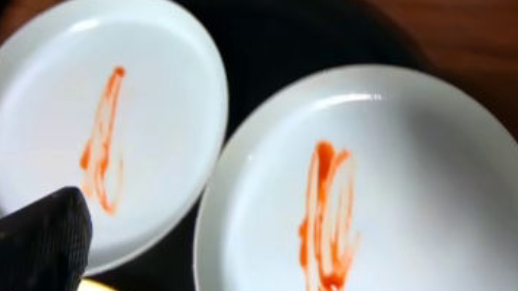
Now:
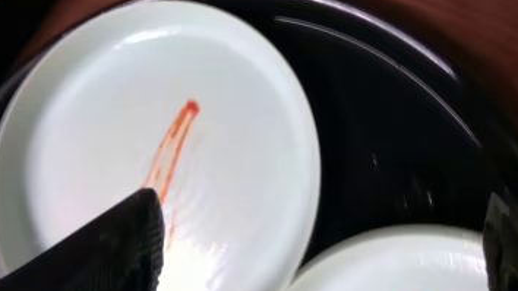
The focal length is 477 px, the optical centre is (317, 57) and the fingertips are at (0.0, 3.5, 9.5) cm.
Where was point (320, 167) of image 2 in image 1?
[227, 90]
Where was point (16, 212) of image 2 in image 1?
out of view
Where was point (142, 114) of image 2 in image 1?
[79, 89]
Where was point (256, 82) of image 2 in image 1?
[171, 42]
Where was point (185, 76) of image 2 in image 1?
[110, 51]
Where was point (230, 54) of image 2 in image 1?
[146, 27]
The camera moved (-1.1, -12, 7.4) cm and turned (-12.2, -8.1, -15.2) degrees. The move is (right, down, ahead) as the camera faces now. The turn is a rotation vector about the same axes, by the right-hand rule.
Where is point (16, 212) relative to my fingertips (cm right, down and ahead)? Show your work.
Match in image 1: out of view, so can't triangulate
Depth by eye: about 26.4 cm
Right of the camera: about -16.9 cm
Down from the camera: about 8.7 cm
Offset = (right, down, depth) - fingertips = (-16.9, 8.7, 26.4) - (0.0, 3.5, 9.5) = (-16.9, 5.2, 16.9) cm
Between the fingers? no
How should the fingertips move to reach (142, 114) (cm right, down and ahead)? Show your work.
Match in image 1: (79, 89)
Lens distortion: small
Corrected for the turn = (79, 89) rotated by (12.2, 8.1, 15.2) degrees = (167, -64)
Parallax in y = -64 - 114 = -178 px
Pixels from centre = -64 - 57 = -121 px
Depth = (focal length * move down - pixels from centre * move ahead) / parallax = (477 * (-12) - (-121) * 7.4) / (-178) = (-5724 - (-895.4)) / (-178) = -4828.6 / (-178) = 27.1 cm
Right of the camera = (x - centre x) * depth / focal length = (142 - 317) * 27.1 / 477 = -9.9 cm
Down from the camera = (y - centre y) * depth / focal length = (114 - 57) * 27.1 / 477 = 3.2 cm
Offset = (right, down, depth) - fingertips = (-9.9, 3.2, 27.1) - (0.0, 3.5, 9.5) = (-9.9, -0.3, 17.6) cm
Between the fingers? no
